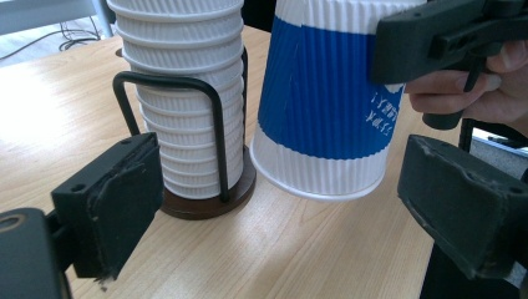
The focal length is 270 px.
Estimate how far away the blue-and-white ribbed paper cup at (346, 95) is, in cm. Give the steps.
Physical size ≈ 5.9 cm
Opposite edges: (264, 80), (399, 105)
Size in the image = √((399 − 264)² + (105 − 80)²) = 137 px
Distance from the camera = focal length × physical size ÷ size in the image = 270 × 5.9 ÷ 137 = 11.6 cm
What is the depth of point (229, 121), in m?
0.20
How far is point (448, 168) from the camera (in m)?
0.07
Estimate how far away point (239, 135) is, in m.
0.23
